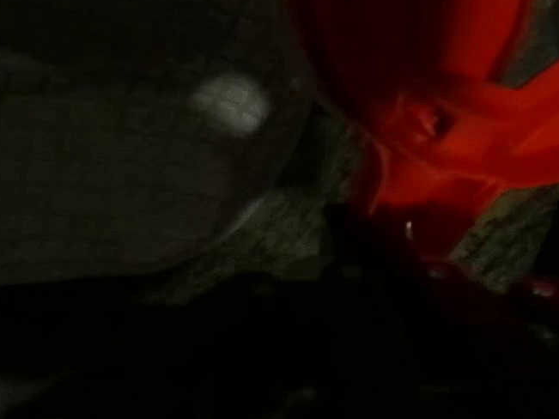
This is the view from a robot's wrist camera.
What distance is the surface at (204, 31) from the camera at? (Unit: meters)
Estimated at 0.210 meters.
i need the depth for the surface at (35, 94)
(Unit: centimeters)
The camera is 22.4 centimeters from the surface at (35, 94).
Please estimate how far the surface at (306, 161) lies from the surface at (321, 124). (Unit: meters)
Around 0.021 meters.
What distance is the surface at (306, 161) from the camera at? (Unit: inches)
Roughly 12.2 inches.
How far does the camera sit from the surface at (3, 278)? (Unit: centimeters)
26.5 centimeters or so.
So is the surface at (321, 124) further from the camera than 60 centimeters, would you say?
No.
